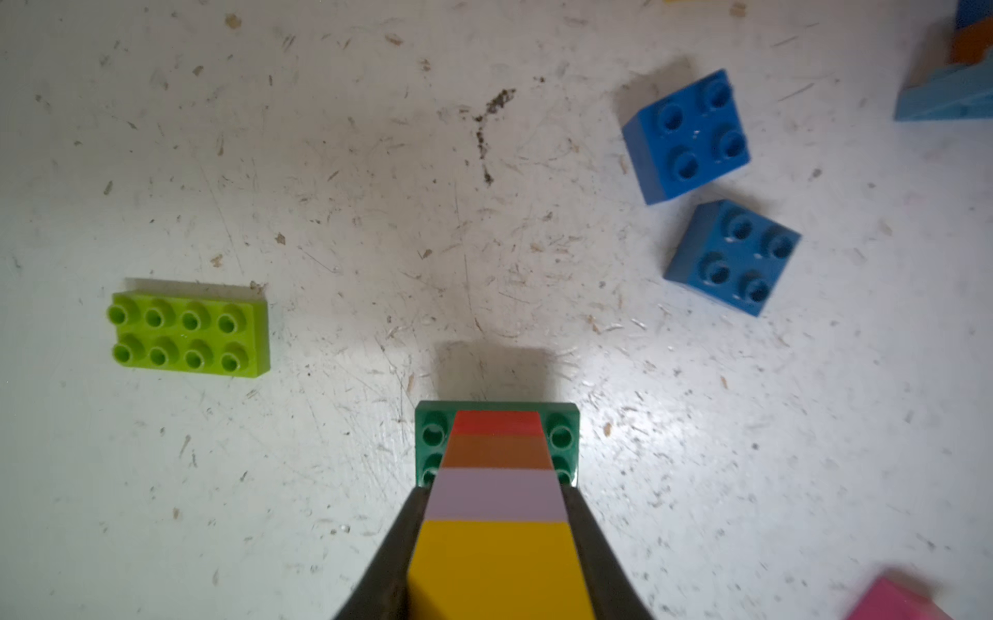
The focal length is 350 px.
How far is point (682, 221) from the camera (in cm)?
14.4
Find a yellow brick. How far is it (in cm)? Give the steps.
Position in the image: (498, 571)
Endpoints: (408, 570), (581, 570)
Span in pixels = 581 − 408 = 173 px
Real span ≈ 3.2 cm
Depth = focal length × real span ÷ span in pixels = 350 × 3.2 ÷ 173 = 6.5 cm
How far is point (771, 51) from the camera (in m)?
0.131
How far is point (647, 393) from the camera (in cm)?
15.6
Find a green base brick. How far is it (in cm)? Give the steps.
Position in the image: (187, 334)
Endpoints: (116, 330), (267, 339)
Span in pixels = √((267 − 116)² + (339 − 330)²) = 151 px
Real span ≈ 6.6 cm
Depth = focal length × real span ÷ span in pixels = 350 × 6.6 ÷ 151 = 15.3 cm
